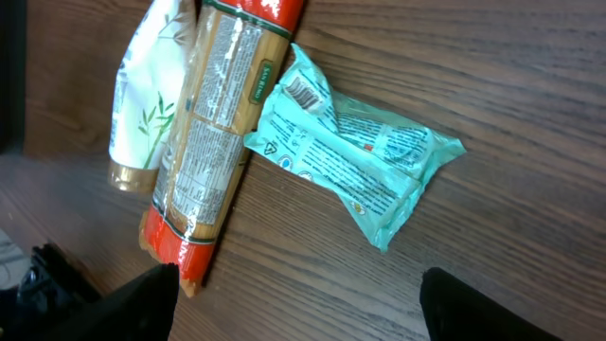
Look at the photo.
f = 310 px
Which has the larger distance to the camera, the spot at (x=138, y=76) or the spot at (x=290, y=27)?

the spot at (x=138, y=76)

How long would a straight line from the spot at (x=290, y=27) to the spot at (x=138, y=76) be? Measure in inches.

approx. 5.3 in

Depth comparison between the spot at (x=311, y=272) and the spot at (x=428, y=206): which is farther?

the spot at (x=311, y=272)

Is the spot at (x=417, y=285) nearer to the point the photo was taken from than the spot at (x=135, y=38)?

yep

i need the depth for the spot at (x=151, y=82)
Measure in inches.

approx. 10.4 in

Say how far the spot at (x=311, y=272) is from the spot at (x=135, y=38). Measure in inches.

approx. 9.3 in

